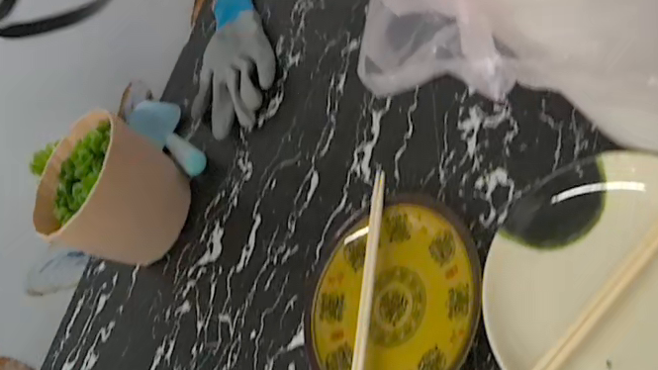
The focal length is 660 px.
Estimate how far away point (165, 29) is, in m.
0.950
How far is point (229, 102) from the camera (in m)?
0.741
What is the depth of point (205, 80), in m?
0.805
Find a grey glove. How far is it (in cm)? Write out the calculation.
Position in the image: (237, 61)
Edge pixels: (223, 138), (252, 4)
Span in the image = sqrt((252 - 223)^2 + (138 - 4)^2) = 137 px
Real span ≈ 16.6 cm
Depth = focal length * real span / span in the image = 660 * 16.6 / 137 = 80.0 cm
